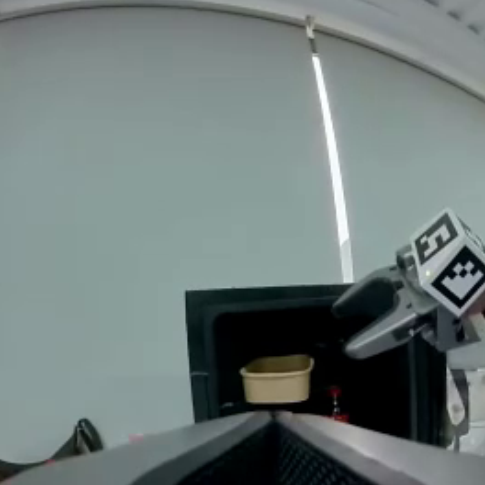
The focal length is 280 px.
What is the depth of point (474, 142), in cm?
150.3
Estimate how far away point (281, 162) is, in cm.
107.1
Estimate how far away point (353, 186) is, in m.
1.16
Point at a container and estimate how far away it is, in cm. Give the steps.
Pixel: (278, 379)
Opposite edges: (241, 380), (309, 380)
Span in pixels = 309 - 241 = 68 px
True span ≈ 10.3 cm
Depth = focal length × true span / span in pixels = 280 × 10.3 / 68 = 42.4 cm
